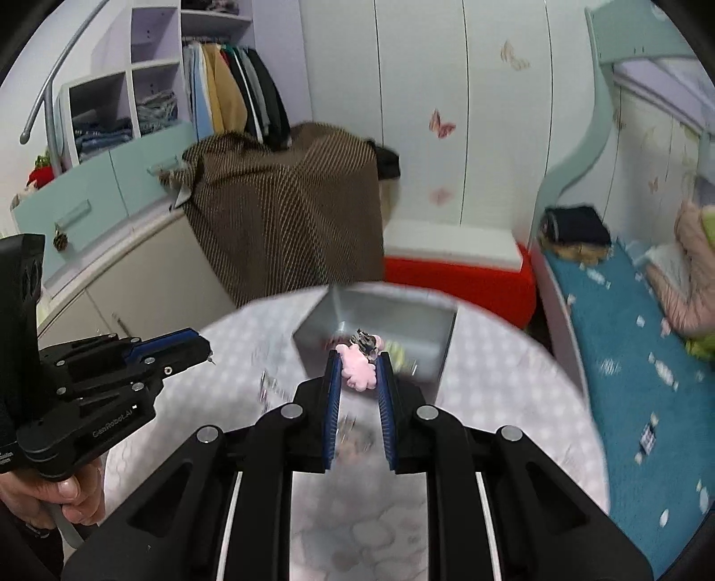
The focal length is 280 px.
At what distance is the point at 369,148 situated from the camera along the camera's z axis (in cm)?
91.4

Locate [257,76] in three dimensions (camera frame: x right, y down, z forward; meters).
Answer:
(-0.435, -0.941, 0.878)

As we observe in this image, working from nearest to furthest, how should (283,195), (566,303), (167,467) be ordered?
(167,467) → (283,195) → (566,303)

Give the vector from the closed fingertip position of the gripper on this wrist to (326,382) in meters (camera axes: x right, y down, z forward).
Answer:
(-0.012, -0.004, -0.035)

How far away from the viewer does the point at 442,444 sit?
0.063m

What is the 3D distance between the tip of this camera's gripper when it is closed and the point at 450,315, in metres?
0.171

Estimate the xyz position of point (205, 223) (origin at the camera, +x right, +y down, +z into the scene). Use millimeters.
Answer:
(-504, -225, 804)

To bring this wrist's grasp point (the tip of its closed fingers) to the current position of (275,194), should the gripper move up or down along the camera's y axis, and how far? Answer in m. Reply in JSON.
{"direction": "up", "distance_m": 0.276}

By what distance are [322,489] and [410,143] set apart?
51.01 inches

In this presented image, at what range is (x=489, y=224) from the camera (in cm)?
123.5

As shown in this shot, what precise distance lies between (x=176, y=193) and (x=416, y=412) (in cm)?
97.3

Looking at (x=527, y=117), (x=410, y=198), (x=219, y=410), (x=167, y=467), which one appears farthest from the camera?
(x=410, y=198)

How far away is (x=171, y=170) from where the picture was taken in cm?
71.4

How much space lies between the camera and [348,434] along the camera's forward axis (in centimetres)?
23.7

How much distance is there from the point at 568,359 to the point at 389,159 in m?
1.003

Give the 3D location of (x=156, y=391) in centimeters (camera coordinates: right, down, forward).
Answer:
(-10.8, 5.4, 11.2)

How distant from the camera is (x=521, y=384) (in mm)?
253

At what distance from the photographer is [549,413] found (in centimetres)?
21.6

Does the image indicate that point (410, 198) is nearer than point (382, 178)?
No

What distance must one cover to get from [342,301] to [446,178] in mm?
1099

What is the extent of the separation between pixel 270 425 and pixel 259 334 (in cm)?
30.8

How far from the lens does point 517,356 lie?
282 mm

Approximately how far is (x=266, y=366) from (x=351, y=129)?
1.214m

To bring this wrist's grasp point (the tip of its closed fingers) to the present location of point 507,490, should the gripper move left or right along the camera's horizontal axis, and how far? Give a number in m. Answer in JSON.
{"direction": "right", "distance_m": 0.036}

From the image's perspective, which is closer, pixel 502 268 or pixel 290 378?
pixel 290 378

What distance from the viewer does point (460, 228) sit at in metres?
1.240

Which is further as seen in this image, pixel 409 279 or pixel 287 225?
pixel 409 279
